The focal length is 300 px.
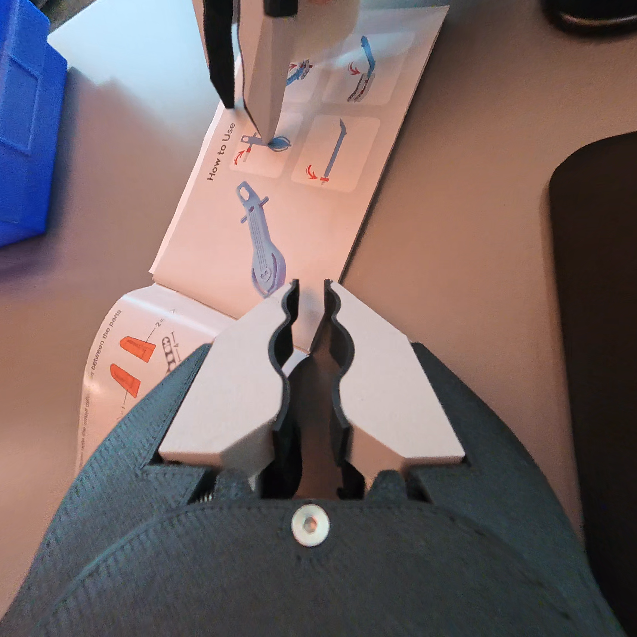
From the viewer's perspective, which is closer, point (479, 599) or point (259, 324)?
point (479, 599)

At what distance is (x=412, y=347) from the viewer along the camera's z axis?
94mm

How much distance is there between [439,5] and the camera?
0.158 metres

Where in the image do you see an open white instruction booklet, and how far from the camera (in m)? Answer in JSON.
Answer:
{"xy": [206, 237], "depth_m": 0.193}

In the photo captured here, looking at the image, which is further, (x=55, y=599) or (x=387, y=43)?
(x=387, y=43)

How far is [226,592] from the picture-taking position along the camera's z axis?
4.2cm

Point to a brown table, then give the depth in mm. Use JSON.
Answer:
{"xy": [439, 268], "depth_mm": 141}

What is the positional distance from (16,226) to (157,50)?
18.8 centimetres

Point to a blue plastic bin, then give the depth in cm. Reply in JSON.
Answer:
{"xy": [5, 113], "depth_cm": 23.4}

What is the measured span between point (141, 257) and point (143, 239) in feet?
0.046

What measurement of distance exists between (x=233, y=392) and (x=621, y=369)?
12.4cm

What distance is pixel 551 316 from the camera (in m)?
0.123

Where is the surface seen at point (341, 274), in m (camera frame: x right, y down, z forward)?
(0.011, -0.023, 0.157)

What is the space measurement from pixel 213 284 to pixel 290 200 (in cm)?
7.0

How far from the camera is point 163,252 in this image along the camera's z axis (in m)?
0.207

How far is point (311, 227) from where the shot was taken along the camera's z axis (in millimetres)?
166

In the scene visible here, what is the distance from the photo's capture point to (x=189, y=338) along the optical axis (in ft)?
0.522

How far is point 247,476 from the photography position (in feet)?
0.232

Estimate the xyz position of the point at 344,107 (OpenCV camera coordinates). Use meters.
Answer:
(0.014, -0.120, 0.169)

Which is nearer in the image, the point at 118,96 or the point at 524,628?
the point at 524,628
